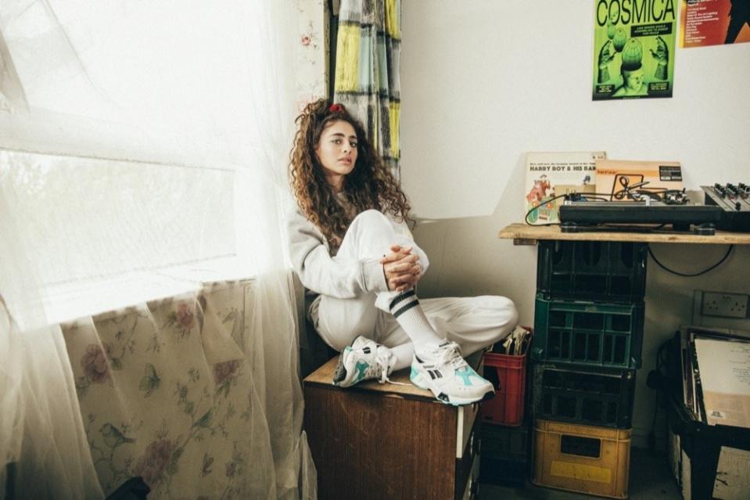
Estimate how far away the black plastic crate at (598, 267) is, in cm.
148.5
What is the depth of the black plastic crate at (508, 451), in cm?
160.5
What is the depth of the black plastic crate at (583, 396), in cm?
150.2
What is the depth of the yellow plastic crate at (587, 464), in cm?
152.6
